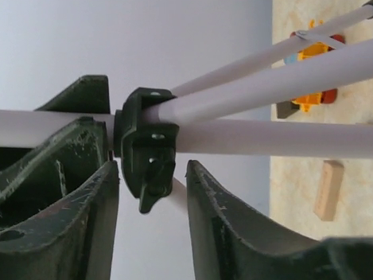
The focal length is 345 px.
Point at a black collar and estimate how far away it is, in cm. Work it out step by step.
Pixel: (147, 140)
Edges: (143, 213), (148, 88)
Size in pixels = √((148 − 143)² + (213 − 88)²) = 125 px
Real size ≈ 5.7 cm
Depth = focal length × real size ÷ size in pixels = 345 × 5.7 ÷ 125 = 15.7 cm
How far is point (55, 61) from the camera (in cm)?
70.6
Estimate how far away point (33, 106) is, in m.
0.694
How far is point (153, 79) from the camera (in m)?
0.716
